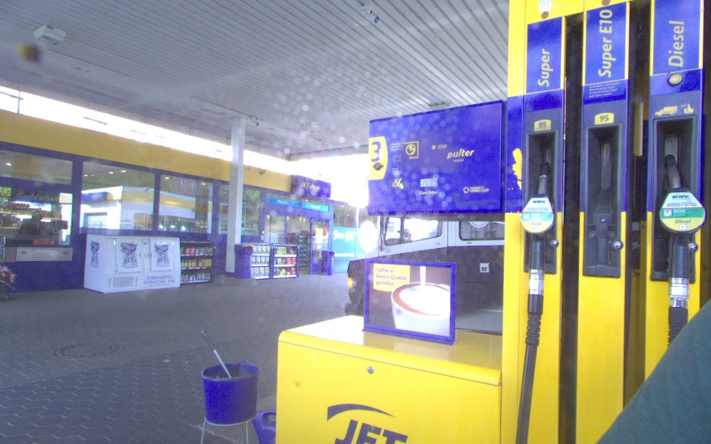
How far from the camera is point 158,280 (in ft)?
34.0

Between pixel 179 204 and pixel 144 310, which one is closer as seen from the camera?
pixel 144 310

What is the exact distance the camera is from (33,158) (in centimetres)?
993

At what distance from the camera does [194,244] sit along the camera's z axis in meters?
12.2

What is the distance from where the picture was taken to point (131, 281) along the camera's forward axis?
9.82 meters

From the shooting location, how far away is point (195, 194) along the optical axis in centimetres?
1731

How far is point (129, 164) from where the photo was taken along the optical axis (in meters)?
10.7

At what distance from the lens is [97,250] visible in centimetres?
962

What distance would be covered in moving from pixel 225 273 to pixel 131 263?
3575 millimetres

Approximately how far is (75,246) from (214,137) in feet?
20.0

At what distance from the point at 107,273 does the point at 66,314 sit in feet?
7.35

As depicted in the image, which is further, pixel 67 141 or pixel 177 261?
pixel 177 261

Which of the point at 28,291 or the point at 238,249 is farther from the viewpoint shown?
the point at 238,249

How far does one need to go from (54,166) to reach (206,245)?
404 centimetres

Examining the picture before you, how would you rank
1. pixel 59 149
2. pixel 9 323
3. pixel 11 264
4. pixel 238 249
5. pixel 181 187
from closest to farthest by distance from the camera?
pixel 9 323 → pixel 11 264 → pixel 59 149 → pixel 238 249 → pixel 181 187

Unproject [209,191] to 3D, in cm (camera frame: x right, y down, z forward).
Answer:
(-535, -108, 1596)

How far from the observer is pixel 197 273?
39.0ft

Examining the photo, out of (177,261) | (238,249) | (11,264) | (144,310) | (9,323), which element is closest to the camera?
(9,323)

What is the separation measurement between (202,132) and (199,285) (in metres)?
5.40

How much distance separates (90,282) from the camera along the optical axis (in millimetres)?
9736

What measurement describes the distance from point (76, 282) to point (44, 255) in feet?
2.83

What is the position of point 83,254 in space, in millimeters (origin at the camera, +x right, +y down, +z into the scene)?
(-6171, 713, 9903)

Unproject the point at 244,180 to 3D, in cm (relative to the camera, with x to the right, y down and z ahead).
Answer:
(-324, -116, 1270)
